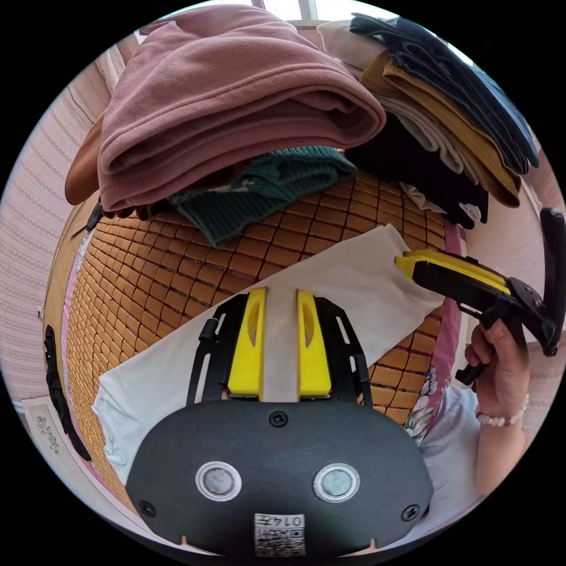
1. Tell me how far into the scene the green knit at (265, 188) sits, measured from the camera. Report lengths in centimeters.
14.4
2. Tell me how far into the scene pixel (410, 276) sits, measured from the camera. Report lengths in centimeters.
13.1
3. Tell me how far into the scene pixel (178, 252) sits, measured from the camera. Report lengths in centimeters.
17.3
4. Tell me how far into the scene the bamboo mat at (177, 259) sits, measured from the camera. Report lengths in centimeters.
17.1
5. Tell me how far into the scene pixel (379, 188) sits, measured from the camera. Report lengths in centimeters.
16.0
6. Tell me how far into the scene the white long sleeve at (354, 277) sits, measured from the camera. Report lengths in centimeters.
14.1
